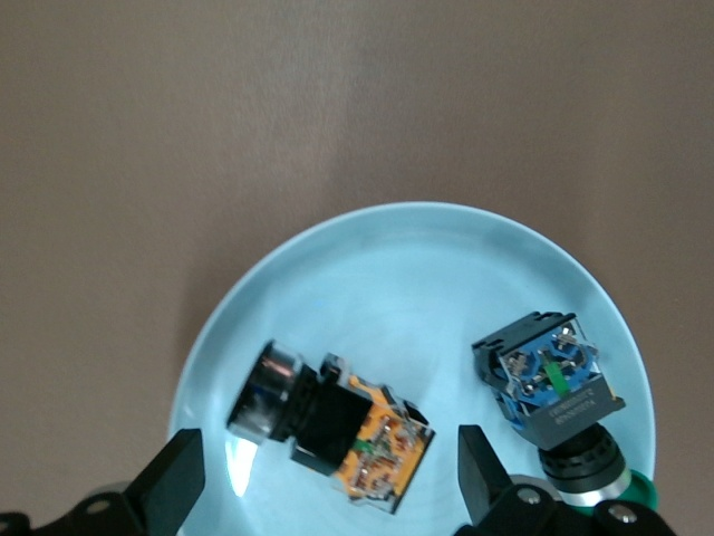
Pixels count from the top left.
<question>The switch located at (335, 429): offset from the fingertips, in the hand frame (millimeters)? Reply in plain English.</question>
<answer>To touch the switch located at (335, 429), the robot must shift its gripper 2 mm to the right, 9 mm up and 12 mm back.</answer>
